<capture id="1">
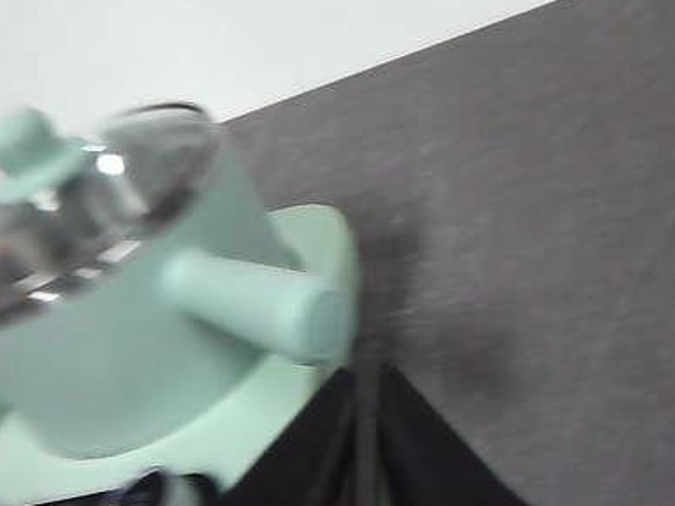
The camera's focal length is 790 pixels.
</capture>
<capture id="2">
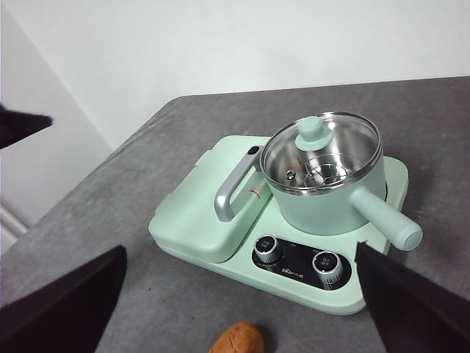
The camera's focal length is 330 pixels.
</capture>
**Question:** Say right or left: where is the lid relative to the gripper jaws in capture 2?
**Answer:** right

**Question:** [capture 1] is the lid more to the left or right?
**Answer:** left

